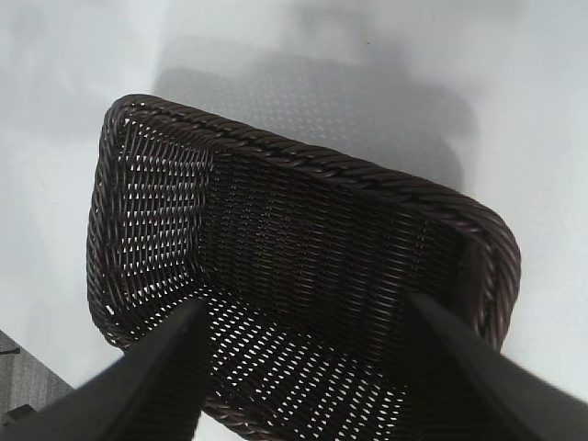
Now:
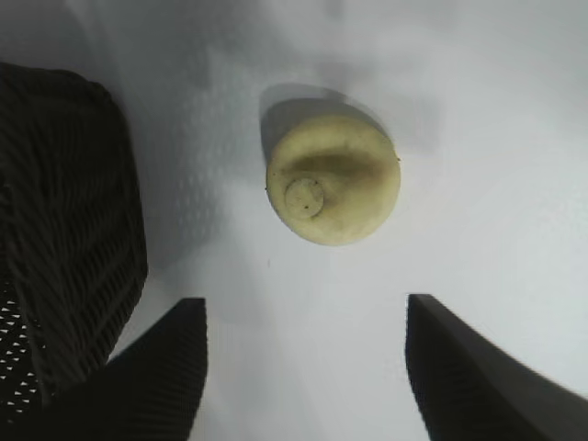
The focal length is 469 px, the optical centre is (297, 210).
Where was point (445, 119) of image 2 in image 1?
out of view
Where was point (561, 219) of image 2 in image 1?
out of view
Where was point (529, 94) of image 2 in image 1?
out of view
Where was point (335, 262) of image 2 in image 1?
out of view
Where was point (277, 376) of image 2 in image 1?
out of view
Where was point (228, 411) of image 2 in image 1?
out of view
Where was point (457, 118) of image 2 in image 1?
out of view
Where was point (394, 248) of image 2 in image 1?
out of view
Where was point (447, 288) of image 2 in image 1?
out of view
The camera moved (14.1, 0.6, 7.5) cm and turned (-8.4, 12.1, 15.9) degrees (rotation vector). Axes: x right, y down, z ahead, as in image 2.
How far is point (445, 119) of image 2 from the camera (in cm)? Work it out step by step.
Match in image 1: out of view, so can't triangulate
Depth by eye ≈ 20.8 cm
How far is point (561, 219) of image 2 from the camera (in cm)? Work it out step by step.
Match in image 1: out of view, so can't triangulate
Depth by eye ≈ 20.6 cm
